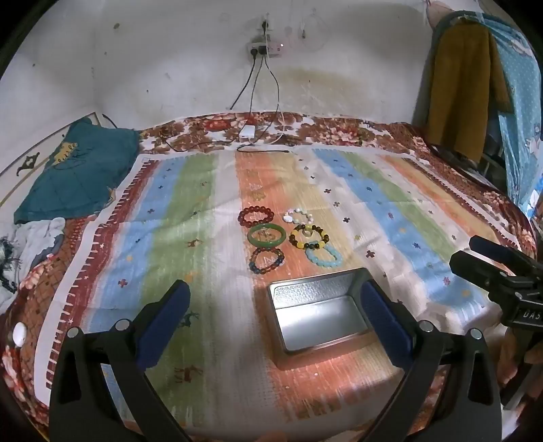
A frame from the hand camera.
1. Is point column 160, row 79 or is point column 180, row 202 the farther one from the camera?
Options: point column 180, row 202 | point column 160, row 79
point column 160, row 79
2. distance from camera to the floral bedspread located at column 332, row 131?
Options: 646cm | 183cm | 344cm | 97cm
97cm
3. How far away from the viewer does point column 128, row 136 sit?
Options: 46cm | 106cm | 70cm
70cm
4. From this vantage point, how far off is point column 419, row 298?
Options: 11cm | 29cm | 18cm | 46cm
29cm
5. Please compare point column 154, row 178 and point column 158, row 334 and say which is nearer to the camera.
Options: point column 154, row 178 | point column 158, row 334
point column 158, row 334
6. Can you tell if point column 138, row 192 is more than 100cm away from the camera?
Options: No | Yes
No
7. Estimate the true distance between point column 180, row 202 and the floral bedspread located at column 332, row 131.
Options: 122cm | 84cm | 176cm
84cm
